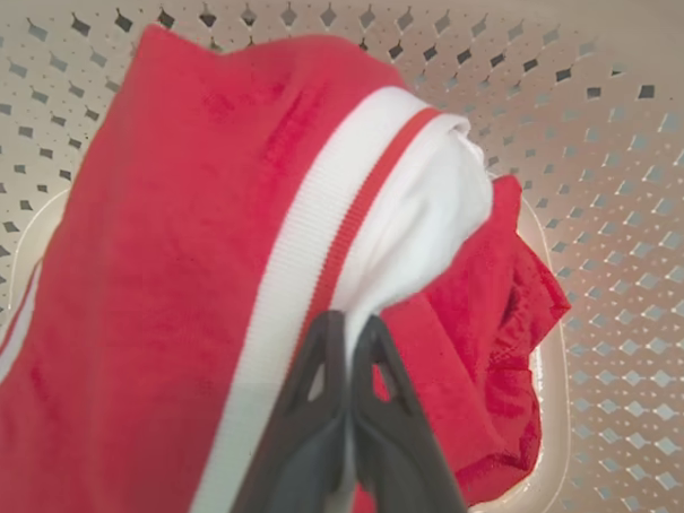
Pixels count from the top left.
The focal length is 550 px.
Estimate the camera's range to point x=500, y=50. 187 millimeters
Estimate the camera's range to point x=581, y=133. 179 millimeters
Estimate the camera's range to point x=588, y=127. 175 millimeters
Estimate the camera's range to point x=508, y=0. 170 millimeters
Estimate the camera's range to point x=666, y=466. 153 millimeters
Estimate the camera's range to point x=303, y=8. 173 millimeters
